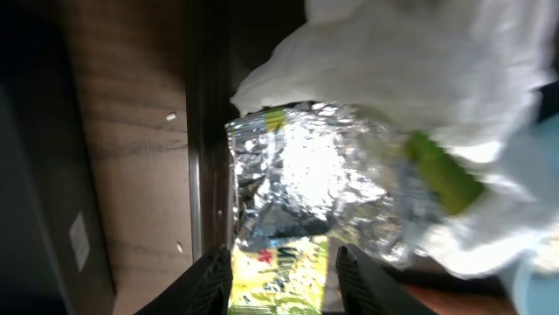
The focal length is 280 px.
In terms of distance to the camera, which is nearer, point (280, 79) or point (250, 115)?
point (280, 79)

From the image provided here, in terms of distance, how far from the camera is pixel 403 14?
75 mm

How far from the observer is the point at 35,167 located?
8.4cm

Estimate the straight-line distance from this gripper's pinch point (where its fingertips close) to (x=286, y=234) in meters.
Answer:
0.04

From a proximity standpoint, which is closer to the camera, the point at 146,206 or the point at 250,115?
the point at 250,115

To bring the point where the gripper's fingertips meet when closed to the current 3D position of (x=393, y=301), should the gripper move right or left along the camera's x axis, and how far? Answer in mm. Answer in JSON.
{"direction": "right", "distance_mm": 24}

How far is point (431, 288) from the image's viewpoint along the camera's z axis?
0.591 ft

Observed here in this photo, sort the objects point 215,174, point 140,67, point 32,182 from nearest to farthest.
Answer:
point 32,182
point 140,67
point 215,174

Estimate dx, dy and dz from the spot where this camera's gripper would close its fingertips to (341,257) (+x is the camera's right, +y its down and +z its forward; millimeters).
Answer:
(19, -5, -13)

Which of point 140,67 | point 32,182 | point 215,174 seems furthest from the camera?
point 215,174

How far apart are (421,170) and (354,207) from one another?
0.135ft

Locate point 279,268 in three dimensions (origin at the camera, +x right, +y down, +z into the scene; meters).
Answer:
(-0.001, 0.058, 0.149)

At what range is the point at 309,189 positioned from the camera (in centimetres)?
12.2

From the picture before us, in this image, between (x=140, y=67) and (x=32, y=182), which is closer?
(x=32, y=182)

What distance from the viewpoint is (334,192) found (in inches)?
4.71

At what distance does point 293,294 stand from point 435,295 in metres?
0.09

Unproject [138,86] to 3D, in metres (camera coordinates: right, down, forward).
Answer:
(-0.057, -0.029, 0.112)

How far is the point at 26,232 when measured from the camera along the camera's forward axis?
0.290 ft

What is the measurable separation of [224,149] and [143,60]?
47 mm

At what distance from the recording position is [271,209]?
0.13 metres

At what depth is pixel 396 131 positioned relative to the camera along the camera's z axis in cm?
9.0

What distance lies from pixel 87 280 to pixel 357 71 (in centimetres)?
13.9

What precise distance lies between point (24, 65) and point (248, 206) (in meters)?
0.09

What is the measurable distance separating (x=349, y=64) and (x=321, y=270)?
4.51 inches

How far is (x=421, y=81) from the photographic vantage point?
7.9cm

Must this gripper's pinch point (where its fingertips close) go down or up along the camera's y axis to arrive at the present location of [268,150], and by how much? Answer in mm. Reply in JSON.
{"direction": "up", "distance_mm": 37}

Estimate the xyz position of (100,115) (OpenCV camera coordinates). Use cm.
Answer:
(-7.5, -1.7, 11.6)
